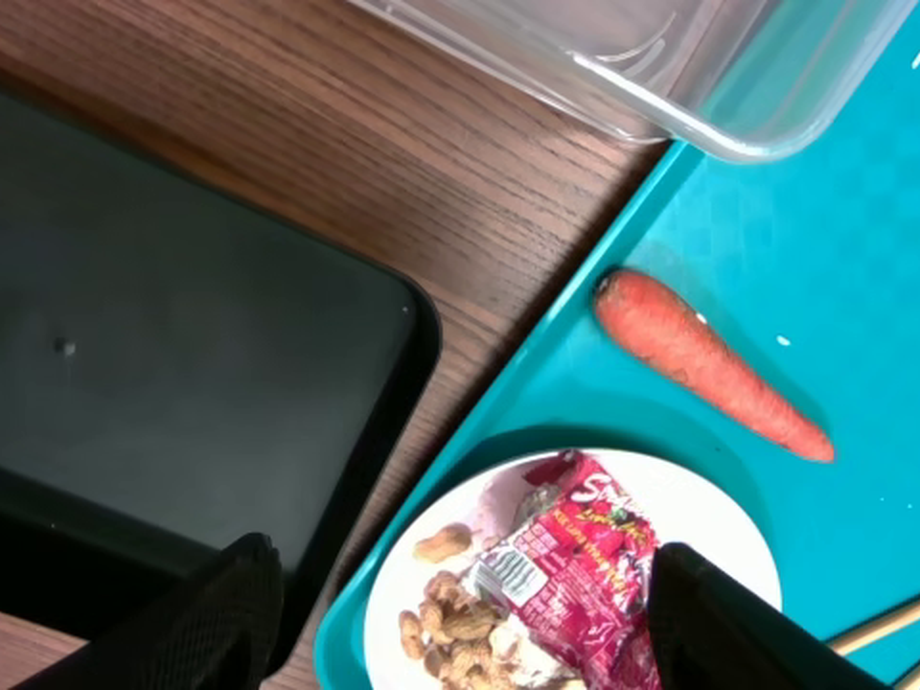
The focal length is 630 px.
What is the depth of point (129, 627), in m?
0.064
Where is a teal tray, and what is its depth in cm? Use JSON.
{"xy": [873, 257], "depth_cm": 25.5}
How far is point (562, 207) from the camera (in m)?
0.248
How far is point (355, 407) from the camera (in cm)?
26.3
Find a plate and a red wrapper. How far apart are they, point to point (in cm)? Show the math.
Plate: at (698, 518), depth ≈ 26.8 cm
Red wrapper: at (566, 572), depth ≈ 26.7 cm
Gap across the image ≈ 6.2 cm
Depth gap = 26.8 − 26.7 = 0.1 cm
Total distance = √(gap across the image² + depth gap²) = √(6.2² + 0.1²) = 6.2 cm
